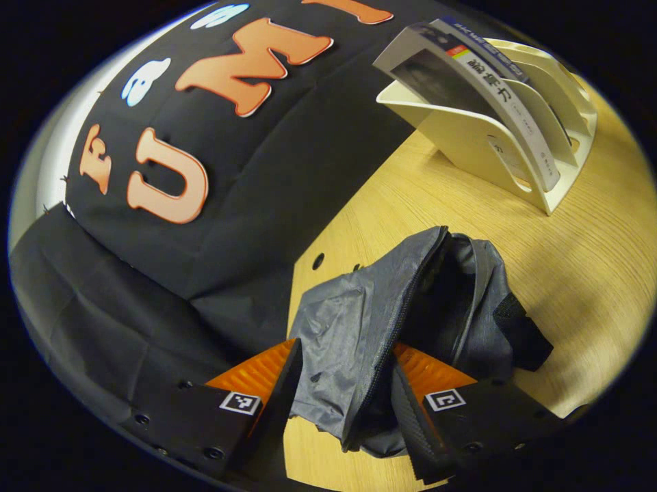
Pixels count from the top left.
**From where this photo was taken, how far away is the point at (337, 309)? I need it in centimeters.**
32.4 centimeters.

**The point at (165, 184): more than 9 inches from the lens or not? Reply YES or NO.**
YES.

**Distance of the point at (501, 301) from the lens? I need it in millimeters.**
128 millimeters.

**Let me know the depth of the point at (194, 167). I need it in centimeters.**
48.6 centimeters.

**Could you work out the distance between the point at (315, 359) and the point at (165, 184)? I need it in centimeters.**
66.9 centimeters.

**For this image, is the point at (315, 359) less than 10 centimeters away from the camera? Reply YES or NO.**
NO.

